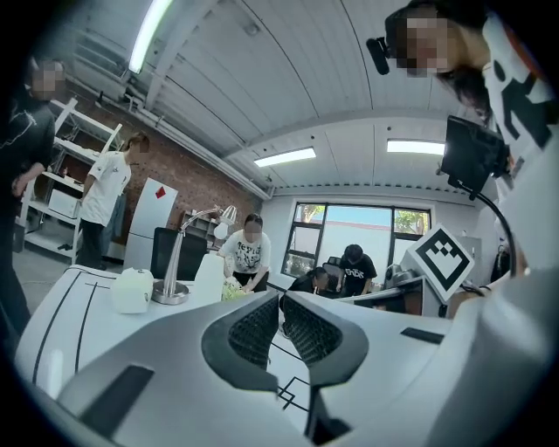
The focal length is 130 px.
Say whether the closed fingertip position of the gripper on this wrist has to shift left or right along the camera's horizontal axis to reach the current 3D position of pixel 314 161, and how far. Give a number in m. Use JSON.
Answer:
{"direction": "right", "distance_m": 0.659}

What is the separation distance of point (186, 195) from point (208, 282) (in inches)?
113.40

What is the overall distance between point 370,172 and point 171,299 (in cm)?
314.0

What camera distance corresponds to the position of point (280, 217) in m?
3.83

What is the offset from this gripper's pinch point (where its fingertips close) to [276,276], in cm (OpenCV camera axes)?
(-13.7, 134.0, 334.9)

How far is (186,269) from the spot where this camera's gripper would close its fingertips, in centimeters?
116.2

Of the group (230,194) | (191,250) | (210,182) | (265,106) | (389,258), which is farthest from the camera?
(230,194)

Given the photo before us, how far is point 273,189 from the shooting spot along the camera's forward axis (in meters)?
3.98

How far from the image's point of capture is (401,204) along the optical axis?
7.751 feet

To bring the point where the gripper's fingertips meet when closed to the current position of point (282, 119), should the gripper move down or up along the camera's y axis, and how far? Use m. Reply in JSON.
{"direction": "up", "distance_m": 1.663}

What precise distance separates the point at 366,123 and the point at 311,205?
2.53m

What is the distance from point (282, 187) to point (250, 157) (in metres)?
1.42

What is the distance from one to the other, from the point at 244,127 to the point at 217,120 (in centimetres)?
50.3

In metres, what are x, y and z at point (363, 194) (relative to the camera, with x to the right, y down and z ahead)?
(1.880, -0.710, 2.684)

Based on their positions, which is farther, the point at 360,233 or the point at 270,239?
the point at 270,239

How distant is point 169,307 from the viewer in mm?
295

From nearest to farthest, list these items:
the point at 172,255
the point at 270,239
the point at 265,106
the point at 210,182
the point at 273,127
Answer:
1. the point at 172,255
2. the point at 265,106
3. the point at 273,127
4. the point at 210,182
5. the point at 270,239

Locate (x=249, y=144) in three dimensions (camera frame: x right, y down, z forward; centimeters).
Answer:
(-60.8, -155.0, 225.9)

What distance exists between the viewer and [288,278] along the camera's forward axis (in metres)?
3.29

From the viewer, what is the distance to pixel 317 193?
3290mm

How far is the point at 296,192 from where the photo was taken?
3.62m

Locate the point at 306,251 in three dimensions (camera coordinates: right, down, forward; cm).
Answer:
(65.8, 70.3, 340.9)

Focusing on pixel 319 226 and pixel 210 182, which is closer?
pixel 210 182

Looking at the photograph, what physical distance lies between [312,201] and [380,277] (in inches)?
98.73

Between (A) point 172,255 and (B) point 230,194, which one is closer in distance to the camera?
(A) point 172,255

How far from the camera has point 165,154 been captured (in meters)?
1.88

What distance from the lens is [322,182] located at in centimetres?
316.5
